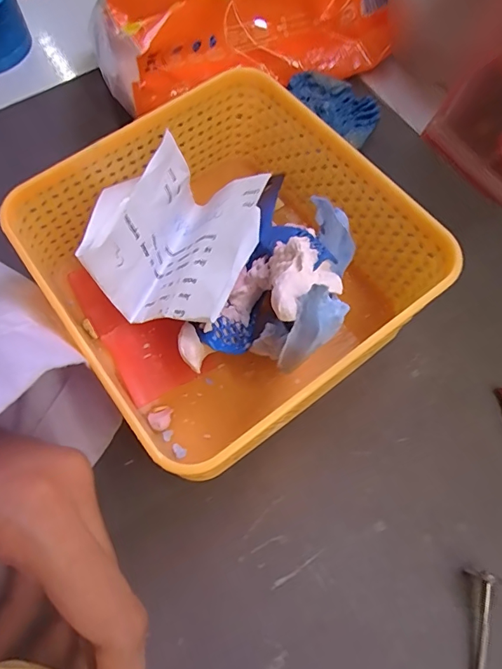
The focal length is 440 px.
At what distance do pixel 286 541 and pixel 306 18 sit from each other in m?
0.27

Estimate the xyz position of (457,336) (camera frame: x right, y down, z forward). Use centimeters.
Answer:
(9.6, 0.0, 22.1)

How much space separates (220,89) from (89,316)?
0.12 meters

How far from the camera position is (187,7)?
216 mm

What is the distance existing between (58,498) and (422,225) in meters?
0.16

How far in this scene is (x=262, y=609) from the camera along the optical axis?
17.5cm

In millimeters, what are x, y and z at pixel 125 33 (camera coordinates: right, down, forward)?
(-62, -147, 203)

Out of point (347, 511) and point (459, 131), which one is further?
point (459, 131)

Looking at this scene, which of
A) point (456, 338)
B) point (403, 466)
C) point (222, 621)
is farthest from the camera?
point (456, 338)

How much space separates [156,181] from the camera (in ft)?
0.57

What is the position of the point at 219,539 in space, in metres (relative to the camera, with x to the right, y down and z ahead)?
(-0.014, 0.084, 0.182)

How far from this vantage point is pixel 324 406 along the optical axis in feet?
0.67

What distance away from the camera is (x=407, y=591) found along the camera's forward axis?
182 millimetres

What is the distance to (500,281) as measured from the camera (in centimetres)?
23.3

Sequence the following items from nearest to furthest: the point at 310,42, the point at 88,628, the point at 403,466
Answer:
the point at 88,628, the point at 403,466, the point at 310,42

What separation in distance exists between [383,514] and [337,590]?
0.04 metres

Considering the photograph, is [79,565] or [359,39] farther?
[359,39]

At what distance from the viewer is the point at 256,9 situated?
0.24 m

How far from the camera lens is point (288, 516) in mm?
187

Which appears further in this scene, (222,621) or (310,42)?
(310,42)

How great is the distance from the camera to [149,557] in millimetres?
177

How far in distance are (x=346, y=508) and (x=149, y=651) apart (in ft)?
0.31

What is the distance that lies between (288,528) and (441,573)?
0.198 feet
